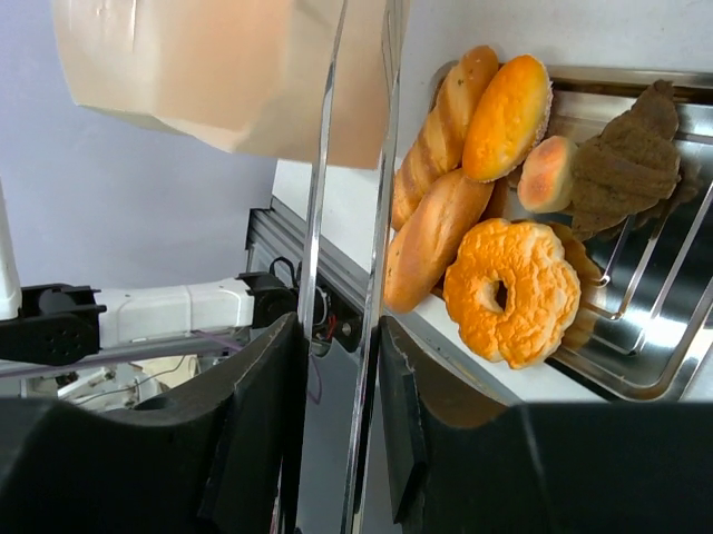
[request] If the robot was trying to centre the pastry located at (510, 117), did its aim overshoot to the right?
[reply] no
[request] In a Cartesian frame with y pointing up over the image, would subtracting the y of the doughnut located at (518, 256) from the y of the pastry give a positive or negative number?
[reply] positive
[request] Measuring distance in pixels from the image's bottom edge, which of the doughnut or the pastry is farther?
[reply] the pastry
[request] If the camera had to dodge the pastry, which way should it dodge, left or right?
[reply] left
